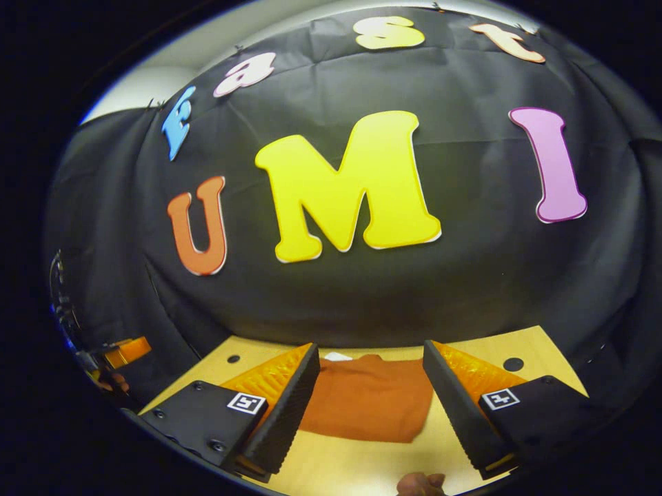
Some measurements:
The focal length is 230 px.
Question: Give the depth of the surface at <396, 286> relative to the camera. In cm, please. Just the number.
Answer: 46.5

Question: What is the depth value of the surface at <376, 237>, in cm? Just the number.
Answer: 44.2

Question: Tell me if the surface at <407, 324> is nearer to the camera than 90cm. (Y/N)
Answer: Y

